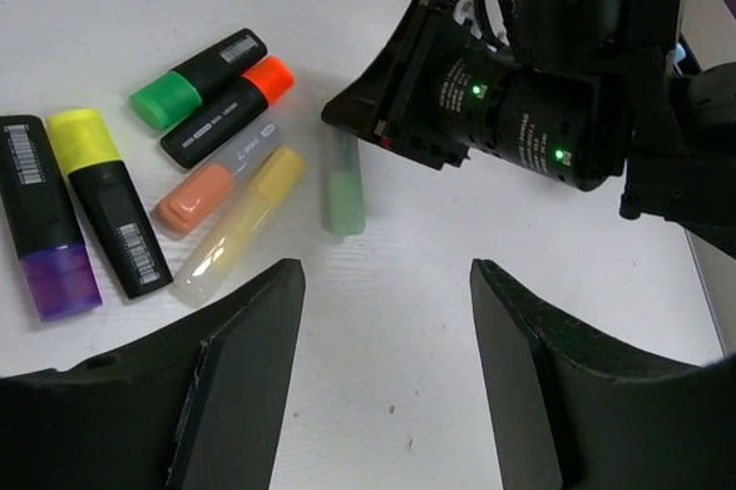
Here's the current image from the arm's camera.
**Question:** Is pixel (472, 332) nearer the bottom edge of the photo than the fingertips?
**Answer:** Yes.

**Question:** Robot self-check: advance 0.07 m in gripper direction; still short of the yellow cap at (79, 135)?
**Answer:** Yes

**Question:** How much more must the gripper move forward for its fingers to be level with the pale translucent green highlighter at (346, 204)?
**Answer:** Still 0.143 m.

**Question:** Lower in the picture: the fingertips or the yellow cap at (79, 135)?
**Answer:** In the picture, the fingertips appear lower than the yellow cap at (79, 135).

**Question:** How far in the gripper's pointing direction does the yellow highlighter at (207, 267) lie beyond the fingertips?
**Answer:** It's 0.074 m.

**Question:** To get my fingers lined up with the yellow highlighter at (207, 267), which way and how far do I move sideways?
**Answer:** 0.108 m to the left.

